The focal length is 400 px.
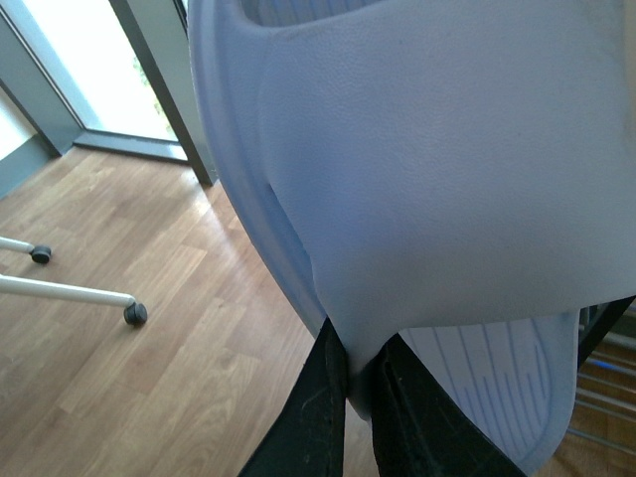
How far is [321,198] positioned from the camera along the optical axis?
8.0 cm

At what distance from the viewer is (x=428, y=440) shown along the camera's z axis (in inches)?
2.42

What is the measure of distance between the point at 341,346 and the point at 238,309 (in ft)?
3.131

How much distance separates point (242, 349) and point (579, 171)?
914 mm

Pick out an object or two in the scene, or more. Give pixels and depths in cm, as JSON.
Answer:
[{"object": "pale blue slide", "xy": [417, 179], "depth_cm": 7.1}]

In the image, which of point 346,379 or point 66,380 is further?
point 66,380

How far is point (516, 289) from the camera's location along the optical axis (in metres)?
0.078

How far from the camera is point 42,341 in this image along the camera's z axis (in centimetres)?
102.8

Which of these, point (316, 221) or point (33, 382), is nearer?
point (316, 221)

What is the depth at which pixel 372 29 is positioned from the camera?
0.072m

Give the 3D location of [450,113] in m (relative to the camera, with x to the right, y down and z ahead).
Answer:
(0.024, -0.023, 0.071)

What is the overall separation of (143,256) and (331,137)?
1.234 m

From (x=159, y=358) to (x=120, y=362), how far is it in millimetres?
100

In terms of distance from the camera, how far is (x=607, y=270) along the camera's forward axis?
2.97 inches

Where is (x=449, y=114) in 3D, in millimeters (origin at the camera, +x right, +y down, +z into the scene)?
(24, -23, 71)

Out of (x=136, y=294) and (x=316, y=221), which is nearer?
(x=316, y=221)

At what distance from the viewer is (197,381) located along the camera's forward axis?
2.881 feet

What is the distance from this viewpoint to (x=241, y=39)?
8.5 cm
